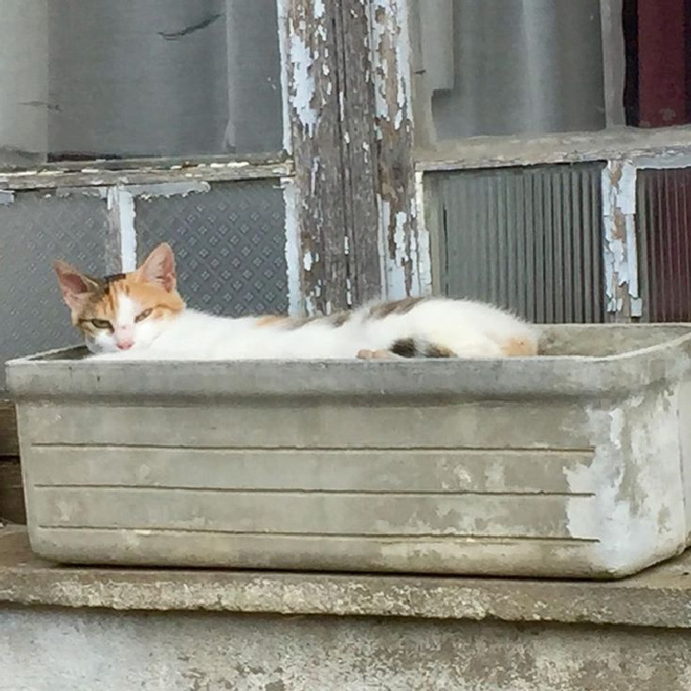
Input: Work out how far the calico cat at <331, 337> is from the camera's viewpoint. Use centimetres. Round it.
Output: Estimated at 161 cm.
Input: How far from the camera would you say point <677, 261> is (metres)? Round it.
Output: Approximately 1.70 m.
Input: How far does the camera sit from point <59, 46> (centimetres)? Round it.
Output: Maybe 187 cm.
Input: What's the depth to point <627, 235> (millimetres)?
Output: It's about 1711 mm away.
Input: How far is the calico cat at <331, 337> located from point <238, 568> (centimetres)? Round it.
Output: Close to 23 cm.
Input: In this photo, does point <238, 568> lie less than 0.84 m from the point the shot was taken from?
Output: Nope.
